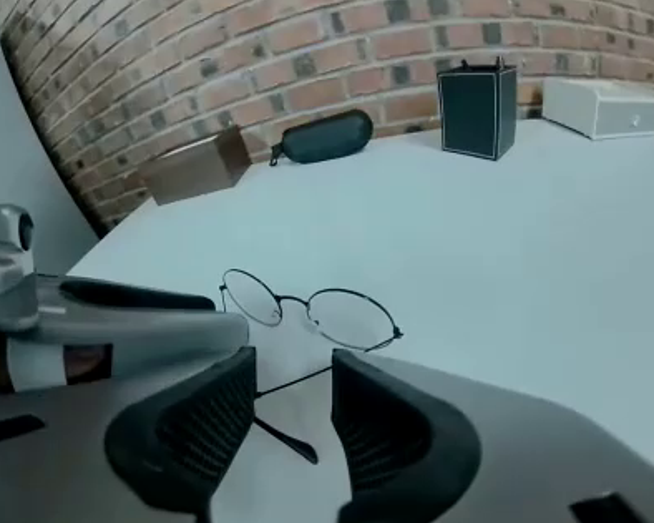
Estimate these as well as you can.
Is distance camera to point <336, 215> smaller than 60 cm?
yes
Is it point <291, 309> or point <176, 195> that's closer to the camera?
point <291, 309>
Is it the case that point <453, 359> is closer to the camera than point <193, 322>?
no
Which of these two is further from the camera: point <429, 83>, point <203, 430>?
point <429, 83>
